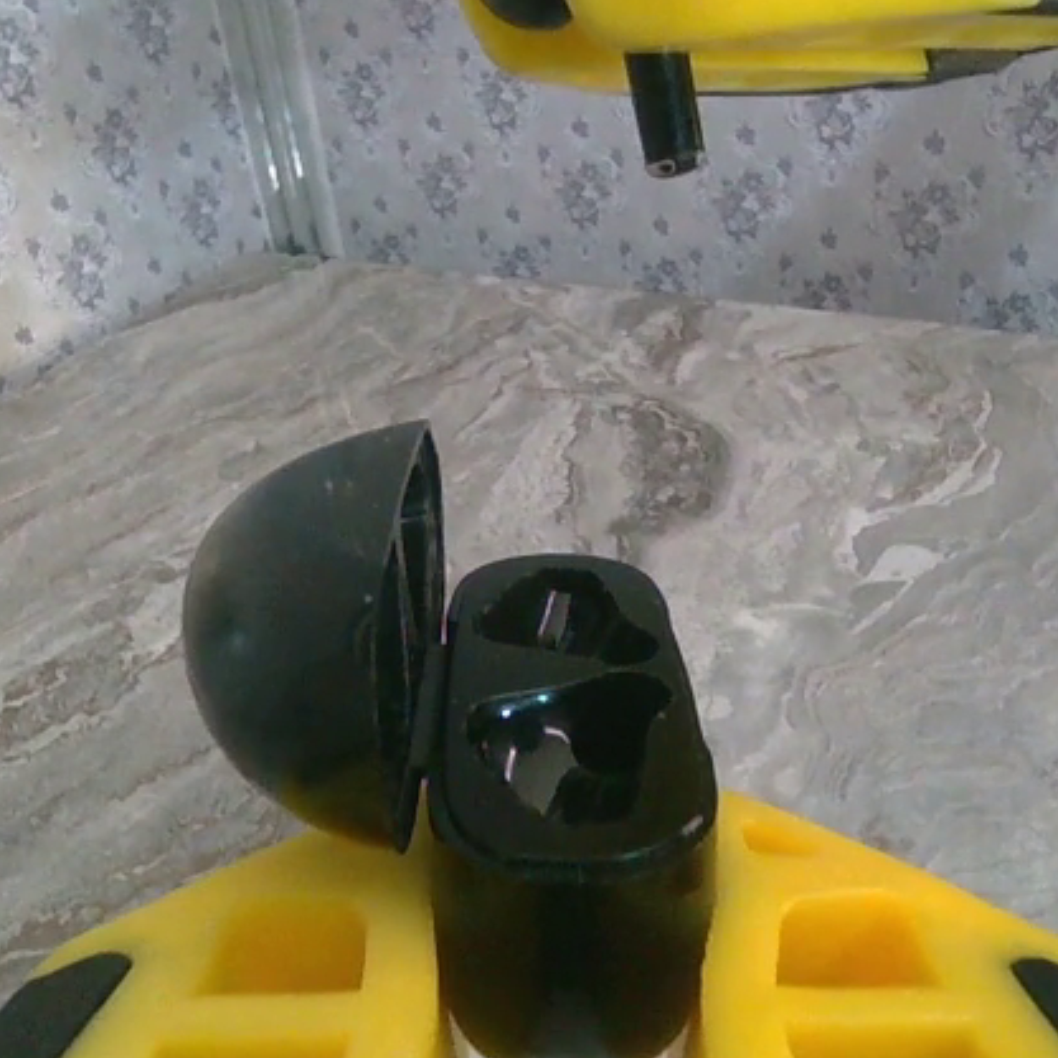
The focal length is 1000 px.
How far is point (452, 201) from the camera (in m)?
0.750
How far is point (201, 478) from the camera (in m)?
0.482
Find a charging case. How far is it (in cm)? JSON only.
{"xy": [567, 749], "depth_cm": 7.5}
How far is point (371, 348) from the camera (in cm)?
59.0
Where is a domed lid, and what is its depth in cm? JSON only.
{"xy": [300, 638], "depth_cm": 6.4}
